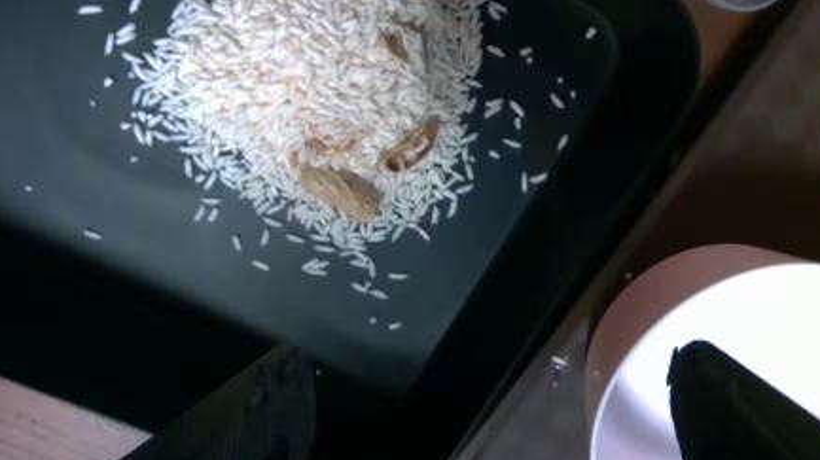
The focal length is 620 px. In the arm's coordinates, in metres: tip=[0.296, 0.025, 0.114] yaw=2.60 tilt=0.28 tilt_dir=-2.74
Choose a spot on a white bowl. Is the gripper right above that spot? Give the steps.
White bowl: pixel (800, 318)
Where the gripper would land: (427, 177)
Gap right in the image: about 0.137 m
Gap up in the image: about -0.054 m
Image right, in the arm's axes = (cos(yaw), sin(yaw)) = (cos(2.60), sin(2.60)) = (-0.857, 0.516)
Image up, in the arm's axes = (-sin(yaw), cos(yaw)) = (-0.516, -0.857)
Move = gap right * image right + gap up * image up = 0.137 * (-0.857, 0.516) + (-0.054) * (-0.516, -0.857) = (-0.090, 0.117) m
New position = tip + move = (0.296, 0.025) + (-0.090, 0.117) = (0.206, 0.142) m
Length of the move = sqrt((-0.090)^2 + 0.117^2) = 0.148 m
Lined up (within 0.02 m)? 0.148 >= 0.02, so no
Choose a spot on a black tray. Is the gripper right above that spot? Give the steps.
Black tray: pixel (118, 320)
Where the gripper would land: (427, 177)
Gap right in the image: about -0.103 m
Gap up in the image: about -0.046 m
Image right, in the arm's axes = (cos(yaw), sin(yaw)) = (cos(2.60), sin(2.60)) = (-0.857, 0.516)
Image up, in the arm's axes = (-sin(yaw), cos(yaw)) = (-0.516, -0.857)
Move = gap right * image right + gap up * image up = -0.103 * (-0.857, 0.516) + (-0.046) * (-0.516, -0.857) = (0.112, -0.014) m
New position = tip + move = (0.296, 0.025) + (0.112, -0.014) = (0.408, 0.011) m
Length of the move = sqrt(0.112^2 + (-0.014)^2) = 0.113 m
Lined up (within 0.02 m)? 0.113 >= 0.02, so no
